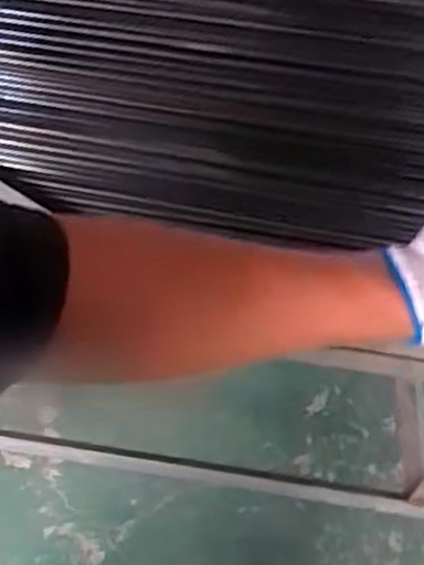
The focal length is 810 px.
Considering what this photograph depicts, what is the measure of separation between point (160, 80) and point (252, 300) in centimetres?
69.6

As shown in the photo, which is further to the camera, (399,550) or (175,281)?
(399,550)

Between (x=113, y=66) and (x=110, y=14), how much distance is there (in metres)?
0.10

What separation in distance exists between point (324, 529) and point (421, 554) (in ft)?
0.69

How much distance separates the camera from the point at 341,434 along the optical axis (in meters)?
1.90

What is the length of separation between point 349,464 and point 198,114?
109.8 cm

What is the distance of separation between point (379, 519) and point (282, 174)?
106.2cm

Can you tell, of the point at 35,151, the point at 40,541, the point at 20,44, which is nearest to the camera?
the point at 35,151

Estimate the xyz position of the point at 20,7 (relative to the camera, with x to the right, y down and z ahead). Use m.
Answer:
(-0.275, -0.392, 1.160)

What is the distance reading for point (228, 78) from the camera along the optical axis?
3.674 feet

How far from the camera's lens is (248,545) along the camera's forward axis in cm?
170.6

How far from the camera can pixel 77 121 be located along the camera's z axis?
1.01 meters

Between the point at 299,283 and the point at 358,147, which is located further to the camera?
the point at 358,147

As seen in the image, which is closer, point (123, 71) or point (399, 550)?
point (123, 71)

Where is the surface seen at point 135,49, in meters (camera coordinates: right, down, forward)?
(-0.109, -0.323, 1.141)

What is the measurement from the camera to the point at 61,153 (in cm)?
97.0

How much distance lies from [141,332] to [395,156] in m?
0.65

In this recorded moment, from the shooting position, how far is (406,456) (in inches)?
59.11

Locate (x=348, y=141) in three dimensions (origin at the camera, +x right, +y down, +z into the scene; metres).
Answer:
(0.170, -0.176, 1.053)

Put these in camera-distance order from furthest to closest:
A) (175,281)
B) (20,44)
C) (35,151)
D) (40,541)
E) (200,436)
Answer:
(200,436) > (40,541) > (20,44) > (35,151) > (175,281)

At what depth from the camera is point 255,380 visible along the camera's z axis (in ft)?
6.38

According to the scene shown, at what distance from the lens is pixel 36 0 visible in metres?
1.17

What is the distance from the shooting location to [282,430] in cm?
191.7
